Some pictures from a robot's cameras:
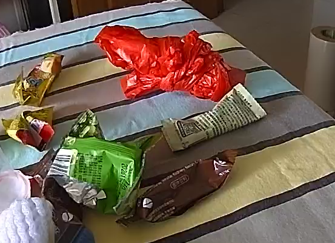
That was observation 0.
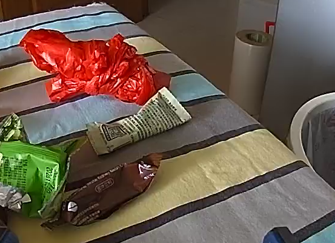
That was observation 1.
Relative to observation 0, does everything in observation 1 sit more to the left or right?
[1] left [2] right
1
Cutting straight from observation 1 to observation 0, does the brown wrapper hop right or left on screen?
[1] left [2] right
2
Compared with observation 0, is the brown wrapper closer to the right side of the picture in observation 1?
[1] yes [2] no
2
